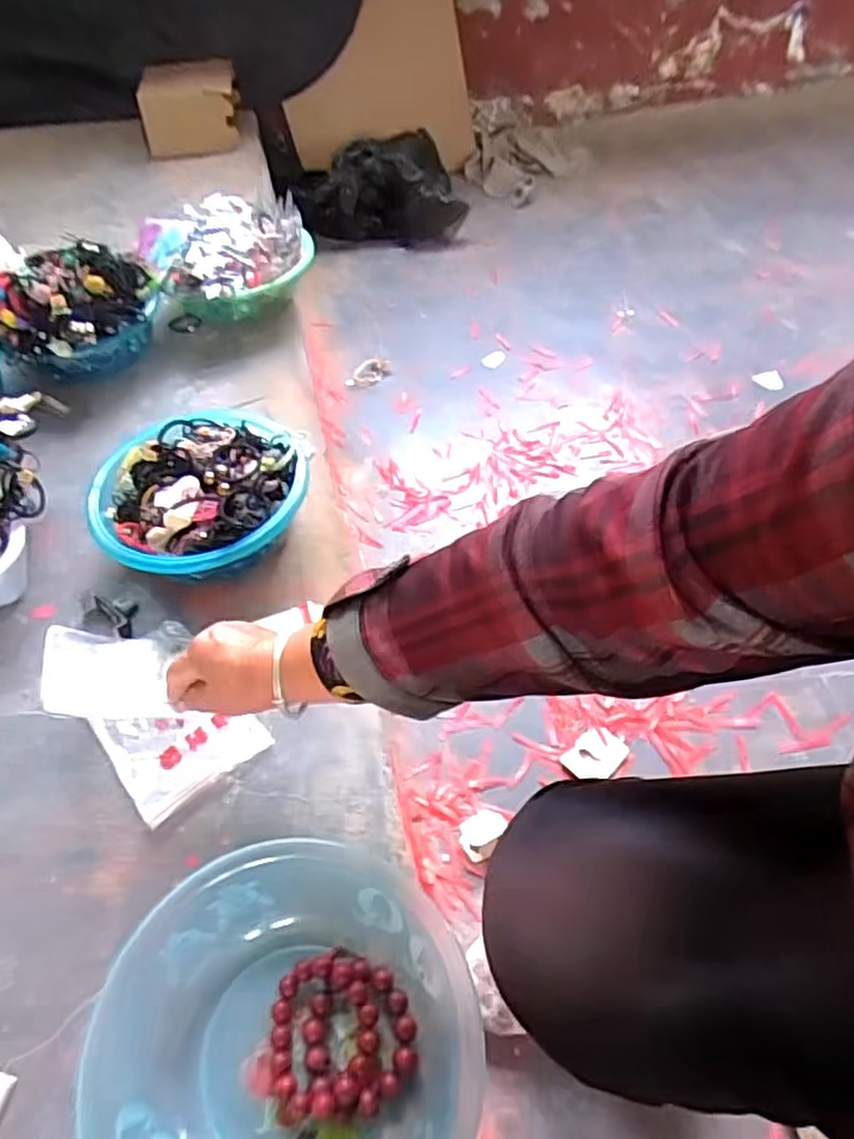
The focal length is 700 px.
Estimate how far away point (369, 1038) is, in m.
0.457
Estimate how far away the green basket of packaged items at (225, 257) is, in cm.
103.8
